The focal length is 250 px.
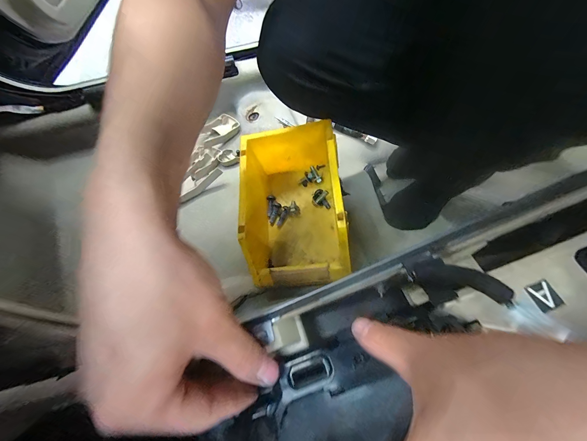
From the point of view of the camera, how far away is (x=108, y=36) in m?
0.859

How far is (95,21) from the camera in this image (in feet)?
2.612

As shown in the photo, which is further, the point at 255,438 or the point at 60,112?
the point at 60,112

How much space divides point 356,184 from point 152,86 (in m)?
0.465

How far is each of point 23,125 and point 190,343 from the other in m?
0.734

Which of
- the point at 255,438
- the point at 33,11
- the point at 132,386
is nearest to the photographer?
the point at 132,386

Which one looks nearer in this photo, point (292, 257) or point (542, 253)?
point (542, 253)

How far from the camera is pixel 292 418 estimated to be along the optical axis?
161mm

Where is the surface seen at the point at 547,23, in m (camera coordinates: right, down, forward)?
(0.391, -0.302, 0.381)

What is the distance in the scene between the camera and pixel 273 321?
188 millimetres

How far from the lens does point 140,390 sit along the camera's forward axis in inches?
4.25

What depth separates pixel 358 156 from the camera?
0.580m

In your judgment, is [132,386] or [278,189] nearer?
[132,386]

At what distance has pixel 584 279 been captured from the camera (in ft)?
0.728

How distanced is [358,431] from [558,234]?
0.247m

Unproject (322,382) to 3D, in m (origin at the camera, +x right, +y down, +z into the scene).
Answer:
(0.020, 0.109, 0.167)

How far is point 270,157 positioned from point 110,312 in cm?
40.0

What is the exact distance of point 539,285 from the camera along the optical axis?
224mm

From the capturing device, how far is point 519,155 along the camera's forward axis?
42.5 cm

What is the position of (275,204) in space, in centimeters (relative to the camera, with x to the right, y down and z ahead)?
(-3.5, -3.1, 48.1)

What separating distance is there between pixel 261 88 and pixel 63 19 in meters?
0.487

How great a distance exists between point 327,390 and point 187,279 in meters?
0.121

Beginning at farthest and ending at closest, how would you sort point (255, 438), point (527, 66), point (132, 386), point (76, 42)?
point (76, 42) → point (527, 66) → point (255, 438) → point (132, 386)
